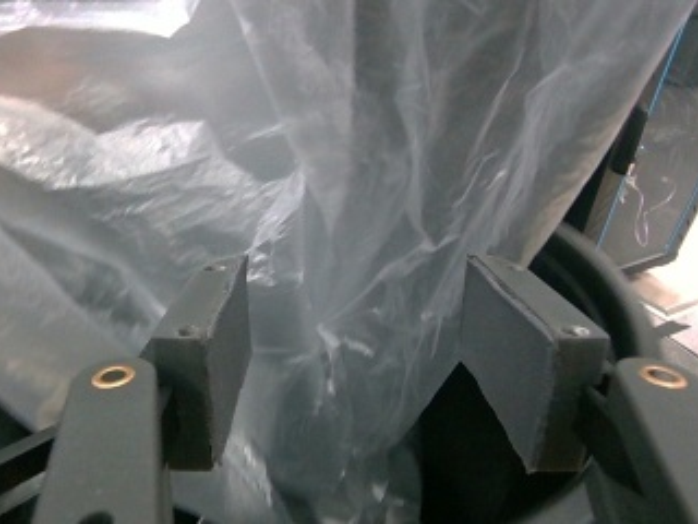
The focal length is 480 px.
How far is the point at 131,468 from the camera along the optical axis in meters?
0.050

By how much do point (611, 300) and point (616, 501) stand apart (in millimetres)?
142

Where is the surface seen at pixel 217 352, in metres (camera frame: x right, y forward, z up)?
(-0.022, 0.077, -0.015)

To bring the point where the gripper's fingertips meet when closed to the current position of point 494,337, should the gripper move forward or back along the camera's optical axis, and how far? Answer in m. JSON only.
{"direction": "back", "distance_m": 0.019}

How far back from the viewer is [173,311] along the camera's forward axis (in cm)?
8.0

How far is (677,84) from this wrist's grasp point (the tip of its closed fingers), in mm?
1679

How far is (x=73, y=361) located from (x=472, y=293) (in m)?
0.114

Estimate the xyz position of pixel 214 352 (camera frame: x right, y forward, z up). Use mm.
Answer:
(-22, 76, -15)

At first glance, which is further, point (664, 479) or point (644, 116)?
point (644, 116)

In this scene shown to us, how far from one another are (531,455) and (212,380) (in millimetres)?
53

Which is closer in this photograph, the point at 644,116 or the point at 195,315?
the point at 195,315

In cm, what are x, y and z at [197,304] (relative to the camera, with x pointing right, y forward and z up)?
(-2.7, 8.3, -0.8)

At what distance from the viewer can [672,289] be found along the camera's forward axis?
1.858 m

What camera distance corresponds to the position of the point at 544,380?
0.075 m

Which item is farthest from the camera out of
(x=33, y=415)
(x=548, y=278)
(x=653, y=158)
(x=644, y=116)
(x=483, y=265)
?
(x=653, y=158)

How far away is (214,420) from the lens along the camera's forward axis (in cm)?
7.6

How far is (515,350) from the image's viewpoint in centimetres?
8.5

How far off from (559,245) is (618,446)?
0.175 metres

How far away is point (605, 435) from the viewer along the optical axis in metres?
0.068

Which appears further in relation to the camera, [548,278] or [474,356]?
[548,278]

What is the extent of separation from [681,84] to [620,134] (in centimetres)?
26.8

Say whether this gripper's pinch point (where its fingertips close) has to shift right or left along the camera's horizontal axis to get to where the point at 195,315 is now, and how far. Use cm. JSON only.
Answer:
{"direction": "left", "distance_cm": 2.7}

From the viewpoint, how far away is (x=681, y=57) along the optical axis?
1361 mm

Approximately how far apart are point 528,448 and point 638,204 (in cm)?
182.1

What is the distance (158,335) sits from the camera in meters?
0.072

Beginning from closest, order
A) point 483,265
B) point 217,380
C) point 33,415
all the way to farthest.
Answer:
point 217,380
point 483,265
point 33,415

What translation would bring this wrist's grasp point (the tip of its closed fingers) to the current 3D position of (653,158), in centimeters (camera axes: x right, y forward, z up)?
(95.0, 142.9, 33.2)
